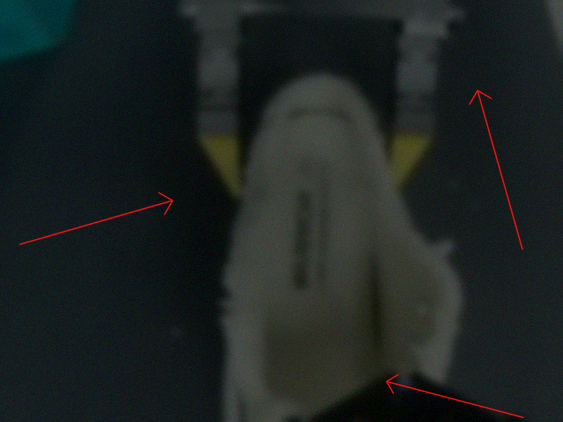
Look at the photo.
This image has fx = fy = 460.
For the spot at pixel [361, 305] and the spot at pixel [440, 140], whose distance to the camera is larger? the spot at pixel [440, 140]
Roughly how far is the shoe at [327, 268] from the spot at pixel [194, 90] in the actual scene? 14.0 cm
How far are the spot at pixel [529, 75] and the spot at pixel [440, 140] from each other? 9.8 cm
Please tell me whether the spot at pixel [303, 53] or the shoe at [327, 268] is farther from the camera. the spot at pixel [303, 53]
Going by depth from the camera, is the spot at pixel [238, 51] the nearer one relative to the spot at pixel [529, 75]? yes
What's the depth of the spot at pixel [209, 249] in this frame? 26.6 cm
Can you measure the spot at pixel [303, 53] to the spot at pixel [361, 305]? 16.4 cm
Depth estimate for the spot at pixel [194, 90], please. 28.3 cm
